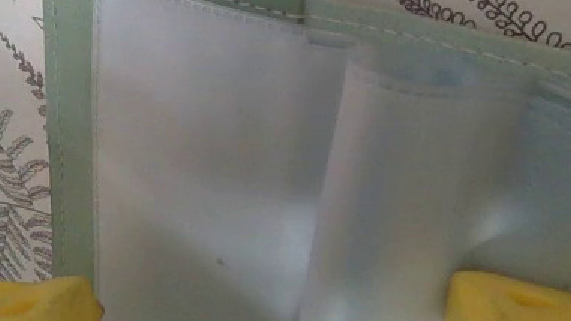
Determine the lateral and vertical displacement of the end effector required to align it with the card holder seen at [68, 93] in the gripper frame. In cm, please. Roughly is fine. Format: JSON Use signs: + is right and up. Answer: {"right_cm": -5, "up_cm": 1}
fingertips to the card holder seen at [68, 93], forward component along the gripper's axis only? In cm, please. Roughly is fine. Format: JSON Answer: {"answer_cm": 6}
